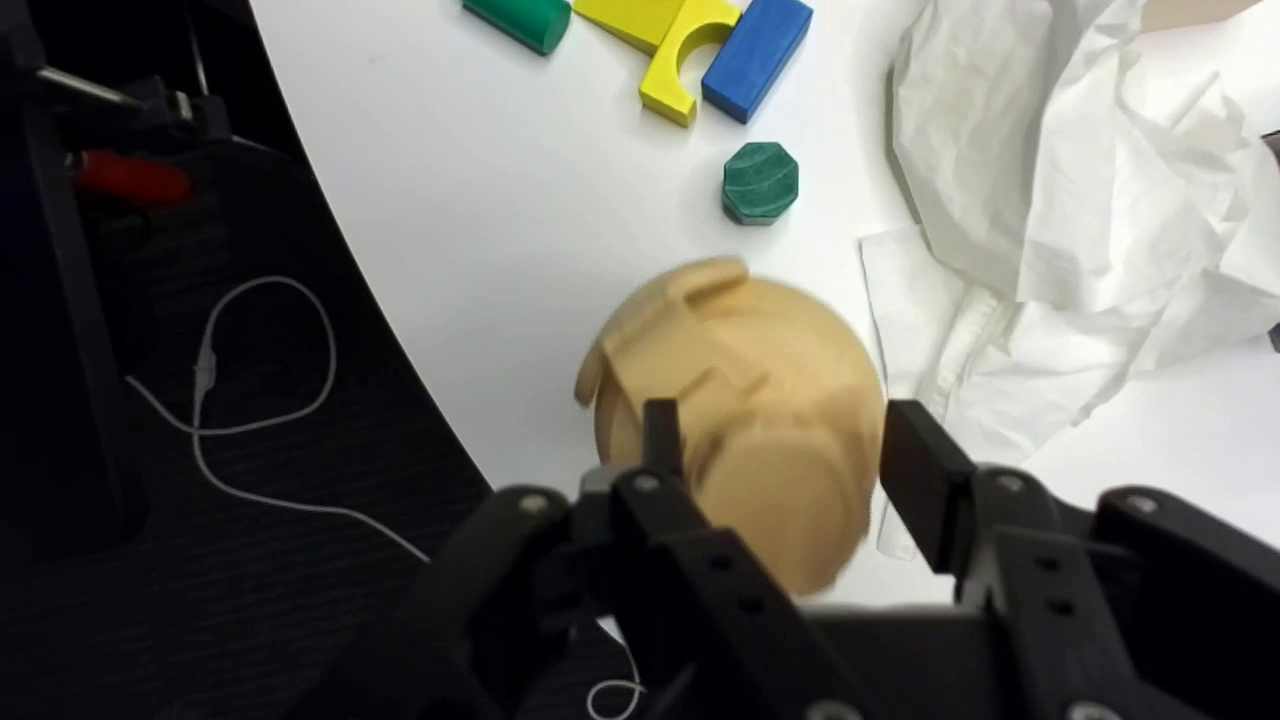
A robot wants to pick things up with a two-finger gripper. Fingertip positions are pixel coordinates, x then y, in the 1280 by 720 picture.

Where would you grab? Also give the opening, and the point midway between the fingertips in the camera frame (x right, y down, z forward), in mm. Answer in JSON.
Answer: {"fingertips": [[704, 188], [808, 186]], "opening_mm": 59, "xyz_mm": [62, -99, 414]}

